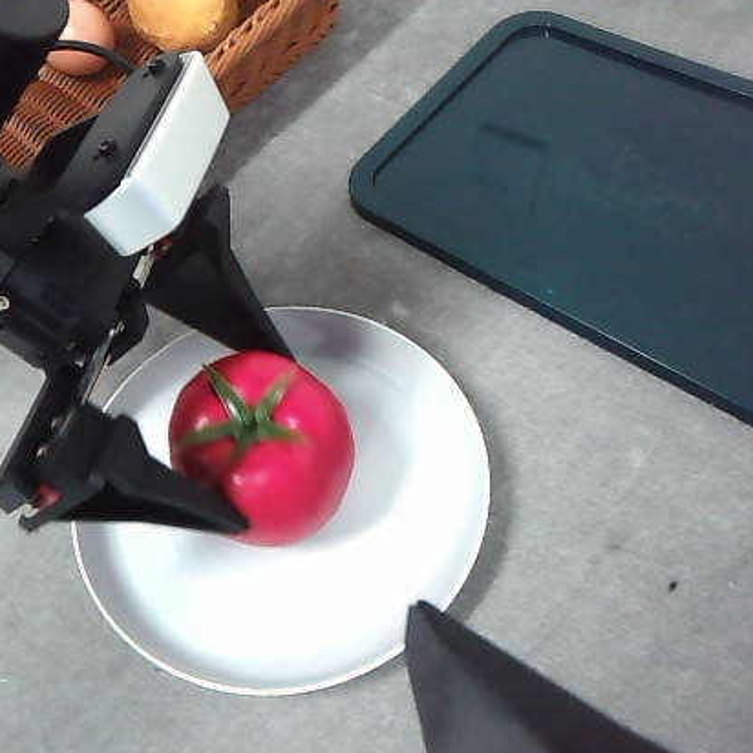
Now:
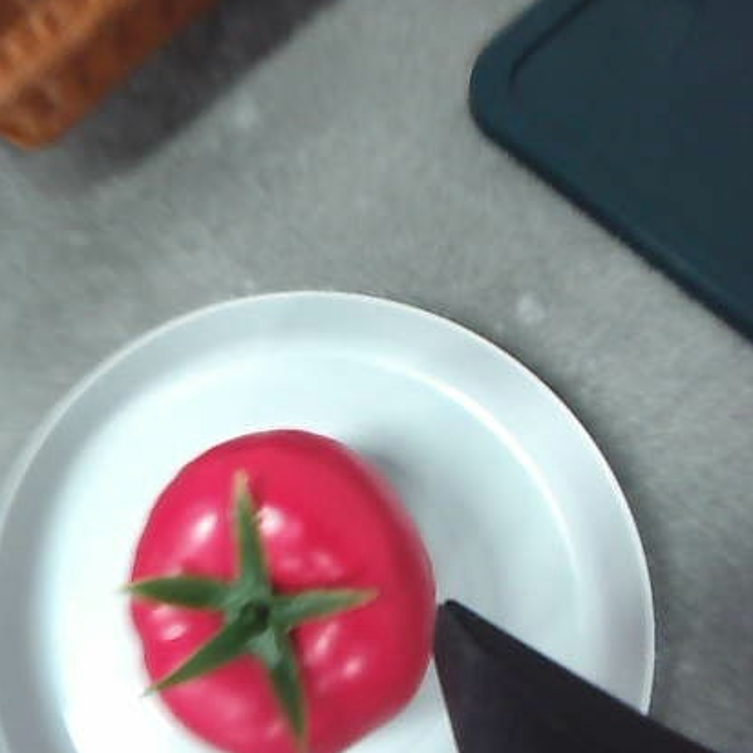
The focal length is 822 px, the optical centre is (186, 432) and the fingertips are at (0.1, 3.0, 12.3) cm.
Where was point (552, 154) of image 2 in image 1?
[403, 221]
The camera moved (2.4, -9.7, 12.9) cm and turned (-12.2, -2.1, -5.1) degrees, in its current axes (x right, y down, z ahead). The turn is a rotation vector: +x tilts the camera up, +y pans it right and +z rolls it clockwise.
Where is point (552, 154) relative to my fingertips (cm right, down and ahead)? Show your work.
Match in image 1: (403, 221)
Lens distortion: small
Corrected for the turn = (403, 221) rotated by (12.2, 2.1, 5.1) degrees = (483, 41)
Shift in y = 41 − 154 = -113 px
Pixels from centre = 41 − 432 = -391 px
Depth = (focal length × move down − pixels from centre × move ahead) ÷ shift = (822 × (-9.7) − (-391) × 12.9) ÷ (-113) = (-7973.4 − (-5043.9)) ÷ (-113) = -2929.5 ÷ (-113) = 25.9 cm
Right of the camera = (x − centre x) × depth ÷ focal length = (552 − 186) × 25.9 ÷ 822 = 11.5 cm
Down from the camera = (y − centre y) × depth ÷ focal length = (154 − 432) × 25.9 ÷ 822 = -8.8 cm
From the fingertips = (right, down, depth) − fingertips = (11.5, -8.8, 25.9) − (0.1, 3.0, 12.3) = (11.4, -11.8, 13.6) cm
Would closing now pinch that exact spot? no
